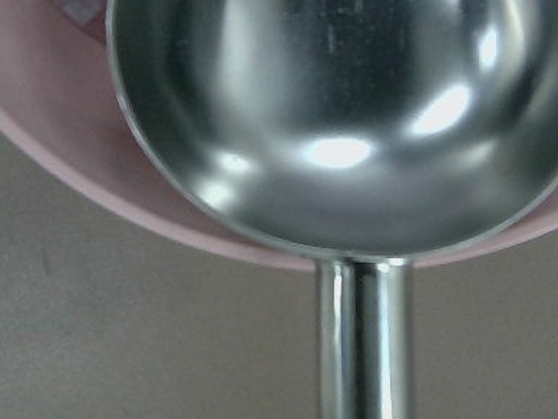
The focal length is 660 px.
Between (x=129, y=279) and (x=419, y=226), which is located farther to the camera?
(x=129, y=279)

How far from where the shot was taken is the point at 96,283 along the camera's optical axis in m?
0.26

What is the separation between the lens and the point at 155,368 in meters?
0.27

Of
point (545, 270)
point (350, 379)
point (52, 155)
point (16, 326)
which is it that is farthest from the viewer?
point (16, 326)

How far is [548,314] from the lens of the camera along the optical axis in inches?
9.91

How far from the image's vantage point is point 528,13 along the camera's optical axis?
13.9 cm

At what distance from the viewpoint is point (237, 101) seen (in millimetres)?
137

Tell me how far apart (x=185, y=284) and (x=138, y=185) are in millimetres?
111

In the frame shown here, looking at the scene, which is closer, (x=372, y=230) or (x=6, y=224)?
(x=372, y=230)

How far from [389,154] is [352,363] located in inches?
1.65

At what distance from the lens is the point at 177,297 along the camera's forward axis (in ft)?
0.85

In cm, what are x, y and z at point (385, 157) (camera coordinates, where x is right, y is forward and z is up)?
(2.2, 13.4, 1.1)

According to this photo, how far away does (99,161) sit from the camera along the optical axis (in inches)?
5.99

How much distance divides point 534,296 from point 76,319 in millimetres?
176

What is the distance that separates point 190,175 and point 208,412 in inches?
6.61

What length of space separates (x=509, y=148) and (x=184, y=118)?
0.07m

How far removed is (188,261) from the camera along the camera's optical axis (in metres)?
0.25

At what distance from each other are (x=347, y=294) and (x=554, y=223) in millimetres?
50

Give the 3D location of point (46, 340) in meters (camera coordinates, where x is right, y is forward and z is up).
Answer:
(-0.091, 0.270, -0.051)

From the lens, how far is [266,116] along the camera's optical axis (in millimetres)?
137

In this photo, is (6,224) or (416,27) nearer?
(416,27)

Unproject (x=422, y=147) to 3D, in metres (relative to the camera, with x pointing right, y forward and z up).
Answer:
(0.029, 0.134, 0.013)

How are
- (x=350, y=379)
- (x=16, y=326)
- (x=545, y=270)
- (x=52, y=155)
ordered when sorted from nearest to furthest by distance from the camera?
(x=350, y=379), (x=52, y=155), (x=545, y=270), (x=16, y=326)
